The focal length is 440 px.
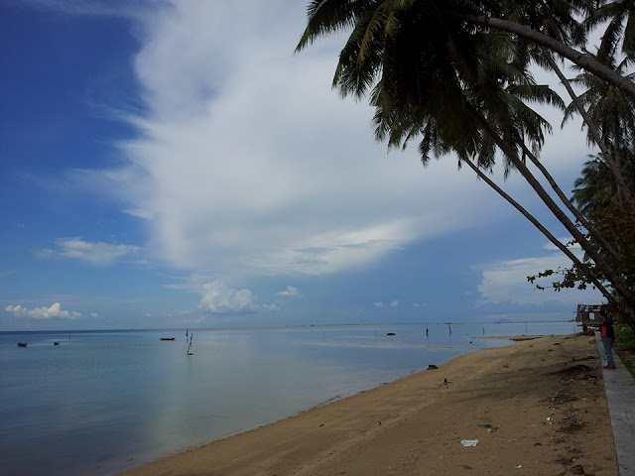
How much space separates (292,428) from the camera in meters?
12.7

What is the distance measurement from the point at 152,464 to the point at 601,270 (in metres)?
12.6

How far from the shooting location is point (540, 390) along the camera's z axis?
11.3 metres

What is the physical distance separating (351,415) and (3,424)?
41.7 feet

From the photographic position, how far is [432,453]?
730 centimetres

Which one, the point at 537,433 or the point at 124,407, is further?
the point at 124,407

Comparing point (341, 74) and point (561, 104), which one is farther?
point (561, 104)

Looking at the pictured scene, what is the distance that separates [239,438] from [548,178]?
1286 cm

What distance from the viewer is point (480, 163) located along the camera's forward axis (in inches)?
709

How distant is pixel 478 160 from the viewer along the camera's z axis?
17797 mm

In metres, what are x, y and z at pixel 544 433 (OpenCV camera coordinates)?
(3.62, 3.13, 7.11)

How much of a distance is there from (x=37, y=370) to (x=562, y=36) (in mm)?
42173

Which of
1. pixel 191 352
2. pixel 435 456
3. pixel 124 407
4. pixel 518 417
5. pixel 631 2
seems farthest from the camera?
pixel 191 352

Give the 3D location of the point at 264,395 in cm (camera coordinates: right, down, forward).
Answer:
(-244, 724, 2047)

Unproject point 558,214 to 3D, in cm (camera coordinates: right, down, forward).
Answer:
(651, -63, 1202)

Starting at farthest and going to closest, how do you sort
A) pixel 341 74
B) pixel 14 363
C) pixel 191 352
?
pixel 191 352
pixel 14 363
pixel 341 74

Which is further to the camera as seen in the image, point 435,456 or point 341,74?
point 341,74

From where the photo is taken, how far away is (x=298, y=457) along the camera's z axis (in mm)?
9414

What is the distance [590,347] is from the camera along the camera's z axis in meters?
21.4

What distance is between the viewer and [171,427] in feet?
47.6

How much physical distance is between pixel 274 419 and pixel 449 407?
20.5 feet

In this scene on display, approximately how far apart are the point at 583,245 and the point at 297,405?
1166 centimetres

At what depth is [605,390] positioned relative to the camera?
9.38 m
